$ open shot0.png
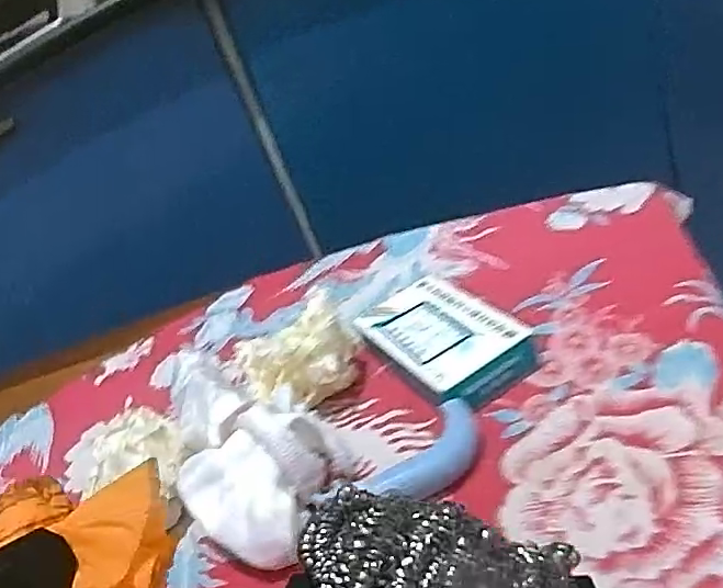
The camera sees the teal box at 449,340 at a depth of 30.1 centimetres.
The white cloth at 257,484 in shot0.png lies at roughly 24.9 centimetres from the camera.
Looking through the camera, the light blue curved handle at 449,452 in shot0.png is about 24.9 centimetres away.
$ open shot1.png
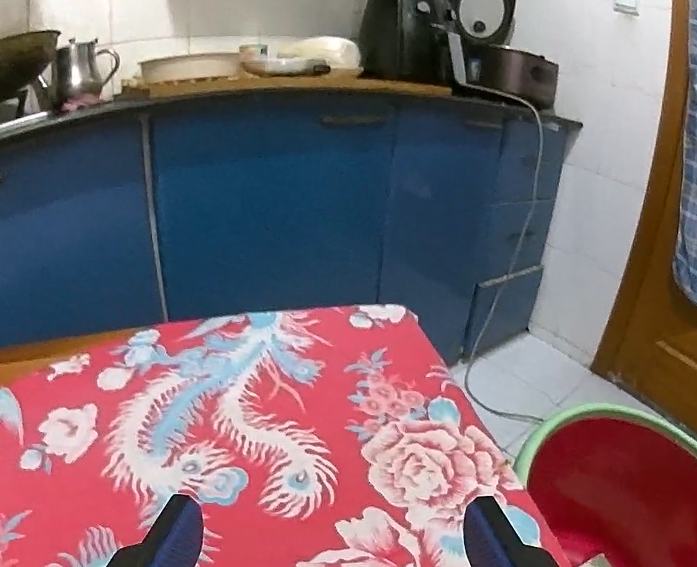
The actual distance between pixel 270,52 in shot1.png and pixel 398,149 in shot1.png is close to 55.4 centimetres.
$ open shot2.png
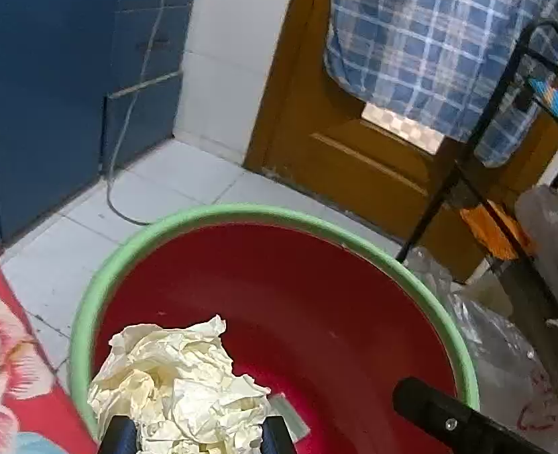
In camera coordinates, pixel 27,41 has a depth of 65.4 centimetres.
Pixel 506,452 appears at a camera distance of 9.1 centimetres.
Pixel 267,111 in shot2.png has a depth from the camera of 131.9 centimetres.
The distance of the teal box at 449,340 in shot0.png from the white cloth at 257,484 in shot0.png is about 10.8 centimetres.
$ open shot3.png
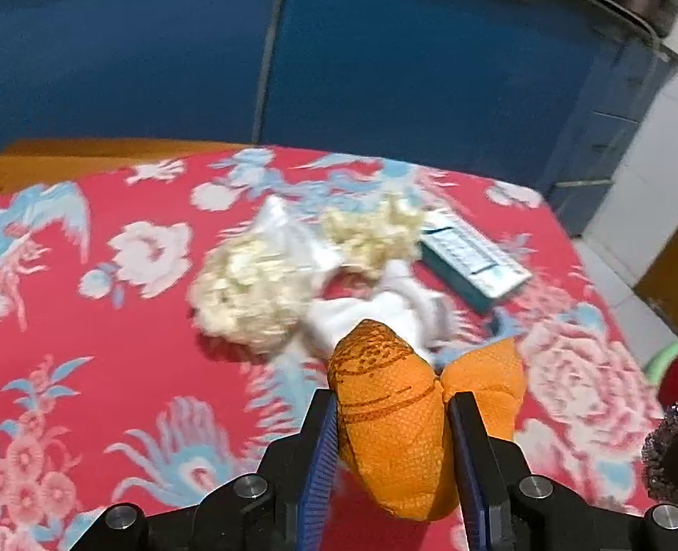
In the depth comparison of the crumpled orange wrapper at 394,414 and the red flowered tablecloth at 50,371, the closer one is the crumpled orange wrapper.
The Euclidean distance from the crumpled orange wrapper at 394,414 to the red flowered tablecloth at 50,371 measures 19.9 centimetres.
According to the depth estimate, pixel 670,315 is 119.4 centimetres from the camera.
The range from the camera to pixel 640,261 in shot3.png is 127.4 centimetres.
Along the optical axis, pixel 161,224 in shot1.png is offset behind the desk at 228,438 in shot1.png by 31.5 centimetres.
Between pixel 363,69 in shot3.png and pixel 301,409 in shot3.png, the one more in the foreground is pixel 301,409 in shot3.png.
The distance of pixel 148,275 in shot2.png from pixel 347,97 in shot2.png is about 109.8 centimetres.
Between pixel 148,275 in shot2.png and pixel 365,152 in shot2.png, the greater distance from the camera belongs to pixel 365,152 in shot2.png.
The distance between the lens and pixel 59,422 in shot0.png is 43.5 centimetres.
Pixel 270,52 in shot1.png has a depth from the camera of 115.3 centimetres.
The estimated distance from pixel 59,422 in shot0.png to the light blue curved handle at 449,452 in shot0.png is 31.0 centimetres.
